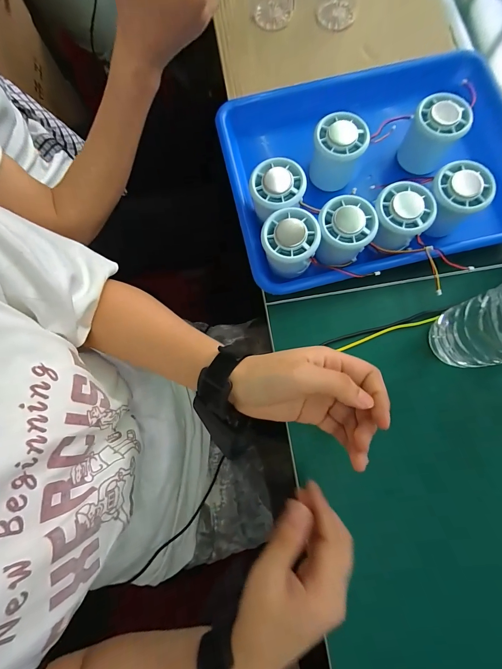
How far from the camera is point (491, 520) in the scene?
0.987 feet

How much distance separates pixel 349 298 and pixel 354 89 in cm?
26.4

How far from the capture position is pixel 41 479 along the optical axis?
21.6 cm

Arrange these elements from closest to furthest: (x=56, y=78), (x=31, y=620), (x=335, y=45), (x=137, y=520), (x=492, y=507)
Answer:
(x=31, y=620) → (x=492, y=507) → (x=137, y=520) → (x=335, y=45) → (x=56, y=78)

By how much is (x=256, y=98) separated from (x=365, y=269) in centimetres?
24.5

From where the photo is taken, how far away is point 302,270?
0.327 metres

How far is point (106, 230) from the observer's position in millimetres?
608

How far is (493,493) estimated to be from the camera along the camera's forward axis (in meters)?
0.306

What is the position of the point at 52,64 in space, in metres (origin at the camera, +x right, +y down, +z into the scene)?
(-0.537, -0.731, 0.806)

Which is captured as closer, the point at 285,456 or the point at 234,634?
the point at 234,634

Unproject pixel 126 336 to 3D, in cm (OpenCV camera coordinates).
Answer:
(-13.3, 0.2, 31.8)

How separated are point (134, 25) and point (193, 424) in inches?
16.95

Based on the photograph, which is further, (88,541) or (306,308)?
(306,308)

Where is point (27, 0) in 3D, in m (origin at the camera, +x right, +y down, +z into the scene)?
(-0.528, -0.788, 0.703)

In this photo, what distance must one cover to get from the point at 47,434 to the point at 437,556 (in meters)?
0.387

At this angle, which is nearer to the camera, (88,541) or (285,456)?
(88,541)

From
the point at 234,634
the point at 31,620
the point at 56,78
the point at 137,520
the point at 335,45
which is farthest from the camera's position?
the point at 56,78

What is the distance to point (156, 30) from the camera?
0.249m

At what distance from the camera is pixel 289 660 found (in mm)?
218

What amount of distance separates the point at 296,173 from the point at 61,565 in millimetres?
384

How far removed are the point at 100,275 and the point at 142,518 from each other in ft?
0.931

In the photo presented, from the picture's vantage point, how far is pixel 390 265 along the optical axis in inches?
12.30

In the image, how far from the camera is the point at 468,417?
12.59 inches
